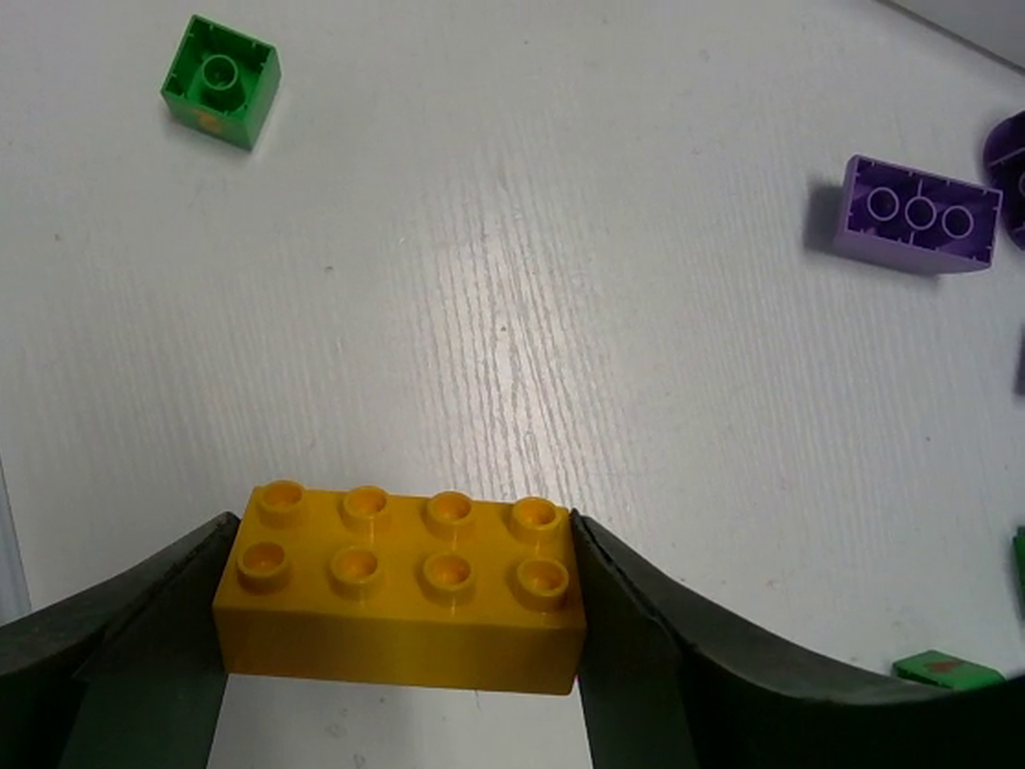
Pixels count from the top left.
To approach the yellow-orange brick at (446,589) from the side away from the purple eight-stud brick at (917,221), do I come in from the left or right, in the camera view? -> left
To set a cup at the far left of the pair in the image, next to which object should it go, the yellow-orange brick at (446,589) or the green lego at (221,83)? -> the green lego
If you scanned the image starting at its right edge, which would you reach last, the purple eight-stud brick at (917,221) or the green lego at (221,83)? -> the green lego
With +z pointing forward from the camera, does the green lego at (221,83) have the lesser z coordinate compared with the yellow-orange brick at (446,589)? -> no
